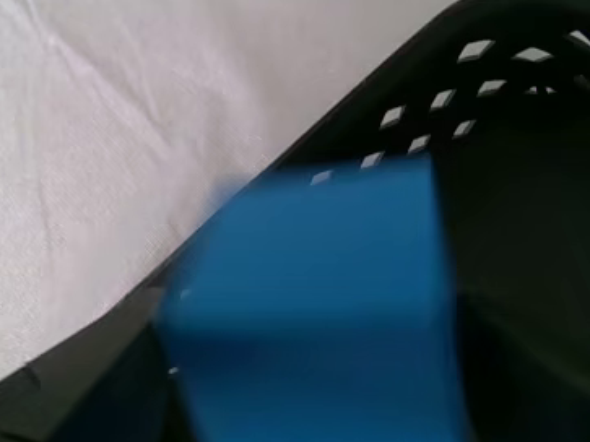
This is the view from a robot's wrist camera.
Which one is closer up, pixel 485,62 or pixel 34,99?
Pixel 485,62.
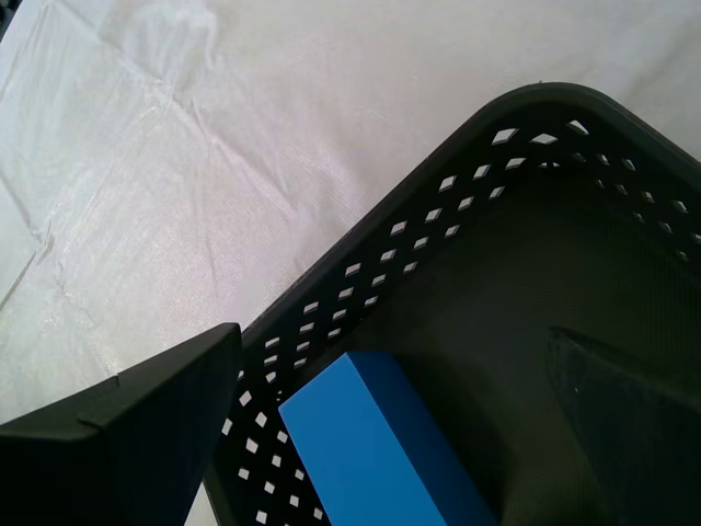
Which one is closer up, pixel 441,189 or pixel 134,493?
Pixel 134,493.
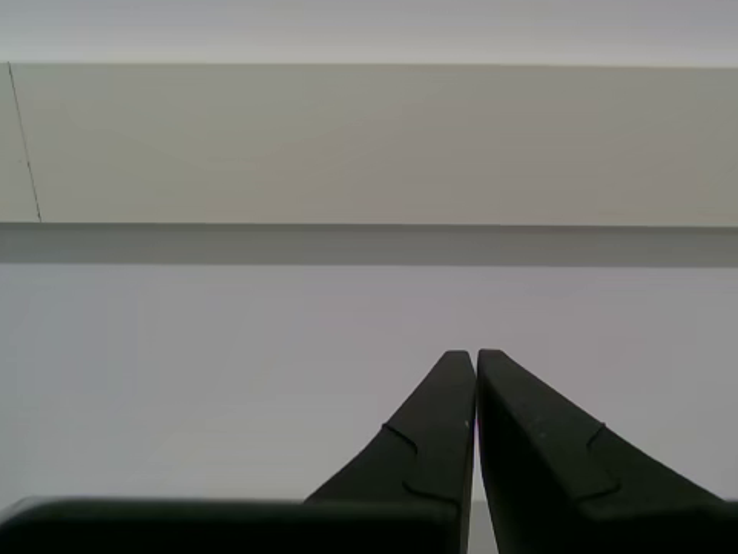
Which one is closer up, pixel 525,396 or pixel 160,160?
Pixel 525,396.
